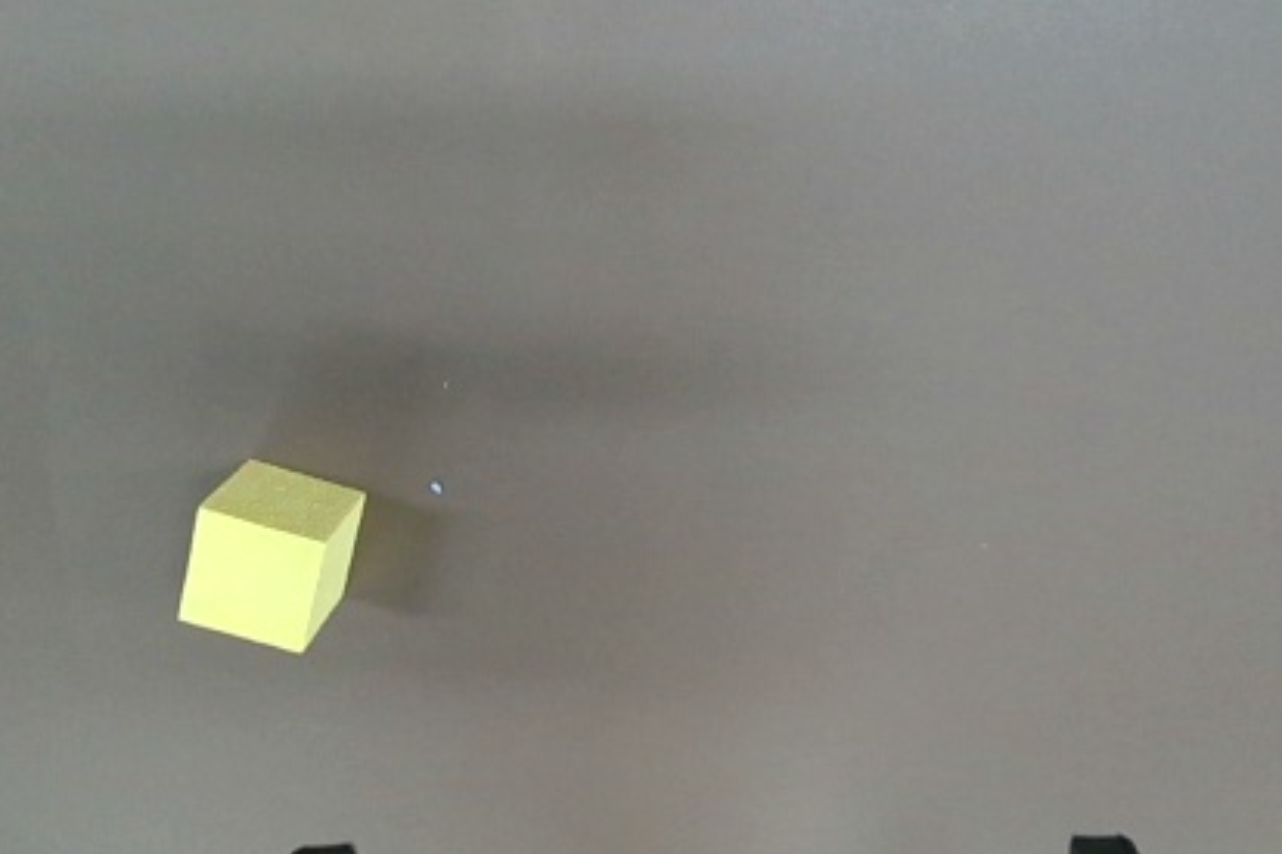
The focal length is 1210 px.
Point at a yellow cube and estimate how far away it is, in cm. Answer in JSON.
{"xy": [274, 529], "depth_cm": 54.9}
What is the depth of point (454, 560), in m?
0.621
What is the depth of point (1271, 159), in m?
0.553
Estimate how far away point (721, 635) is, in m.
0.637
